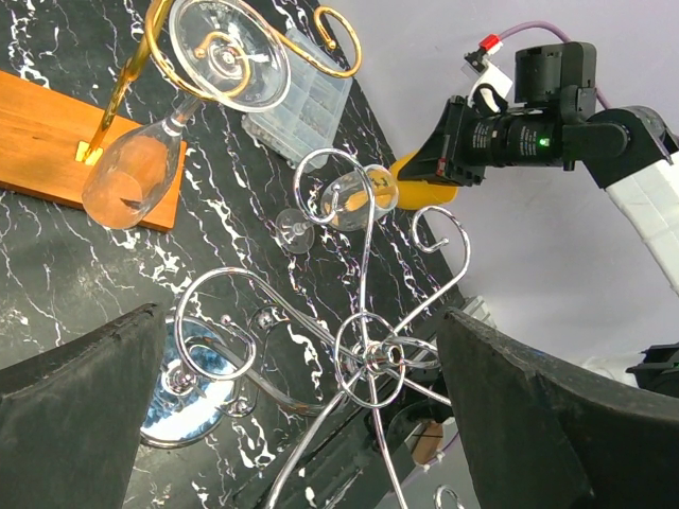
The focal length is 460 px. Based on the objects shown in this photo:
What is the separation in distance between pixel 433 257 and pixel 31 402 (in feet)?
2.733

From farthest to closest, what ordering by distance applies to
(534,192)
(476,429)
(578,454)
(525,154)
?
(534,192), (525,154), (476,429), (578,454)

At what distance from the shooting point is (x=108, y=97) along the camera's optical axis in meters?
0.539

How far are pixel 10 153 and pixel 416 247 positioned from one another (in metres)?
0.633

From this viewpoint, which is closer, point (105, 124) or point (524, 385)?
point (524, 385)

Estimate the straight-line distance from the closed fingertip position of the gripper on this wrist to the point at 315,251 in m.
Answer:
0.544

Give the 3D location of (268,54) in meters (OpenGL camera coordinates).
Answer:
(-0.039, 0.110, -0.251)

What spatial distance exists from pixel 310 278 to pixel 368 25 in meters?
0.489

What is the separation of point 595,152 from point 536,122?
6.8cm

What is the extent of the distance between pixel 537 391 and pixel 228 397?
1.618 feet

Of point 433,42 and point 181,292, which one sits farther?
point 433,42

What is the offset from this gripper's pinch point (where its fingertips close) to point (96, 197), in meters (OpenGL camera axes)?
(-0.181, 0.064, -0.204)

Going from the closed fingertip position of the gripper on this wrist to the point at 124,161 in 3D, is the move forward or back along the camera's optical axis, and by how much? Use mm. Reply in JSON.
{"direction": "forward", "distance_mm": 167}

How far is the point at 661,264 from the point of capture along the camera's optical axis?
0.447 meters

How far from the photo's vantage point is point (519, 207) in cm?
79.9

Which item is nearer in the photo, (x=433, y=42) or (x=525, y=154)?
(x=525, y=154)

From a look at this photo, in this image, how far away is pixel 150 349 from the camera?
13.2cm

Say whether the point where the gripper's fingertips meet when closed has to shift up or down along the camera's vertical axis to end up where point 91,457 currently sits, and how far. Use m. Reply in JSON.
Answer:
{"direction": "down", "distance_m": 0.025}

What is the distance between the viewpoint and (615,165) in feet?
1.464

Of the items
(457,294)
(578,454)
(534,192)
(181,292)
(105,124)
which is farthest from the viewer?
(457,294)

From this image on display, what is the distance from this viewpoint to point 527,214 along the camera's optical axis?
79.3 cm

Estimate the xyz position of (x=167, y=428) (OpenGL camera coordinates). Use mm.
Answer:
(-183, -186, -472)

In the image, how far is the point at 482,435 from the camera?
0.115 m

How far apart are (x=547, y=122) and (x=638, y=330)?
1.518 feet

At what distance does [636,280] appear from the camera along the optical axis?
2.395 ft

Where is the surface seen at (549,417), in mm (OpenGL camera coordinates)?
(38, -29, -85)

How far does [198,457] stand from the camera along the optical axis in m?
0.504
